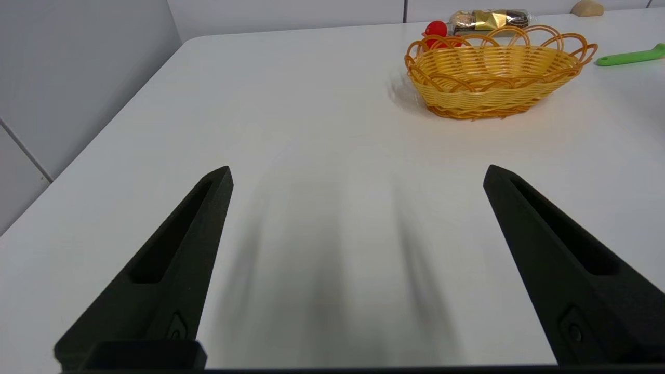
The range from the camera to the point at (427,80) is 12 inches.
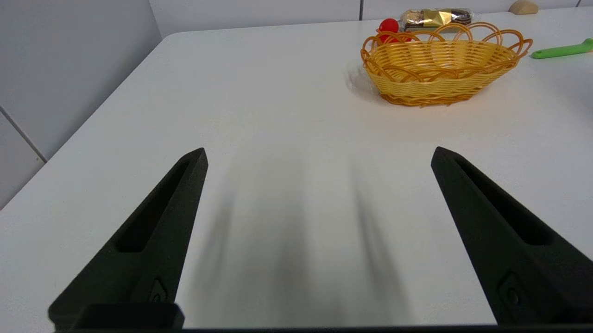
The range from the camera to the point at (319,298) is 7 inches.
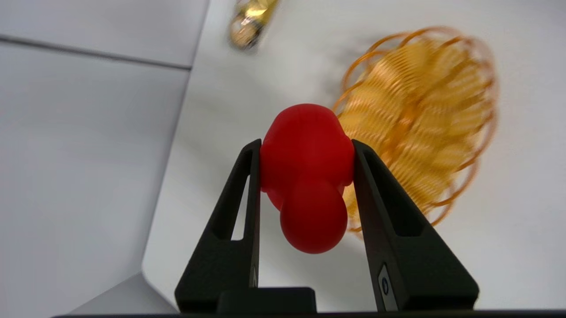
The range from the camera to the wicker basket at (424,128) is 10 inches.
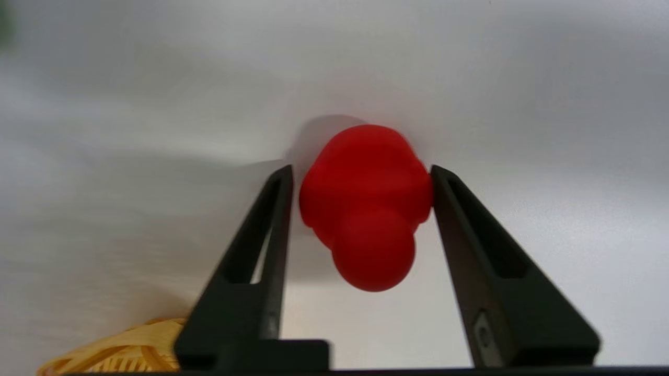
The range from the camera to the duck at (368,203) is 4 inches.
